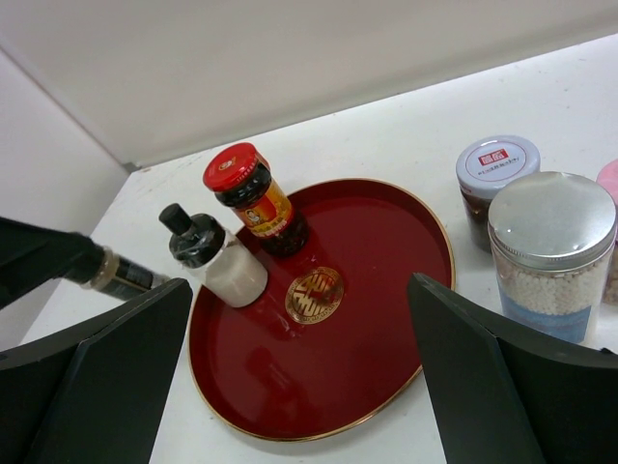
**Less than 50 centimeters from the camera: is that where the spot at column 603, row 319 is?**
Yes.

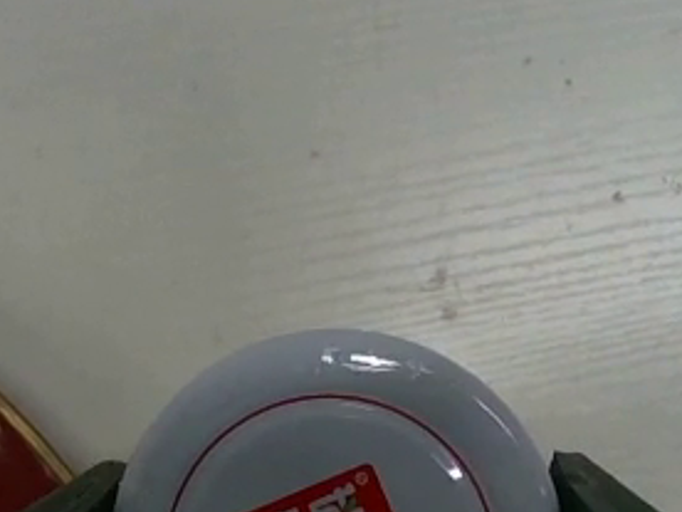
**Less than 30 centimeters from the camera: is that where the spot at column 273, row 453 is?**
Yes.

